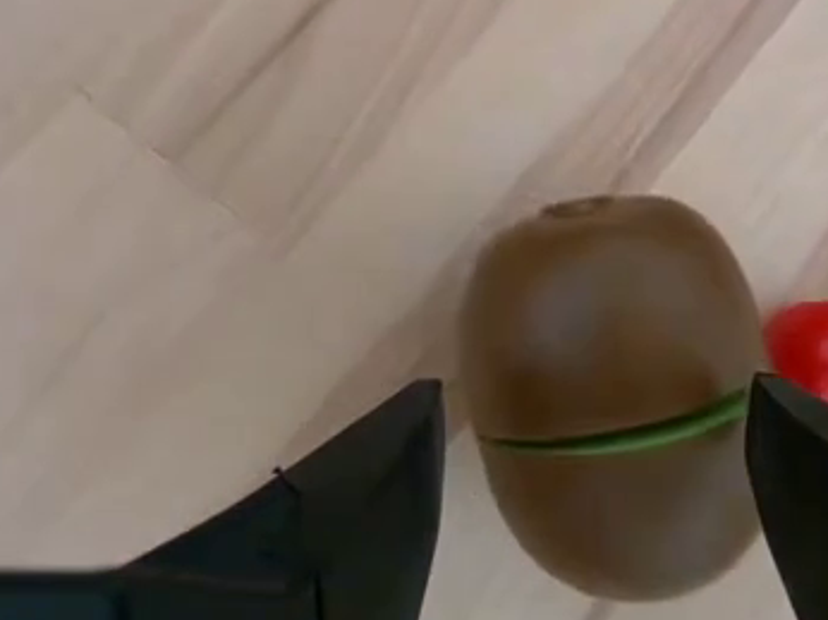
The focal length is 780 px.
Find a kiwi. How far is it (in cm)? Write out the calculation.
Location: (611, 393)
Opposite edges: (603, 596), (615, 196)
Apparent span = sqrt((615 - 603)**2 + (596 - 196)**2) = 400 px
Real span ~ 7.0 cm
Distance = focal length * real span / apparent span = 780 * 7.0 / 400 = 13.7 cm
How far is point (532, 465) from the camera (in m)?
0.13
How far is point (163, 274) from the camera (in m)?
0.14
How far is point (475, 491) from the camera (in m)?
0.15
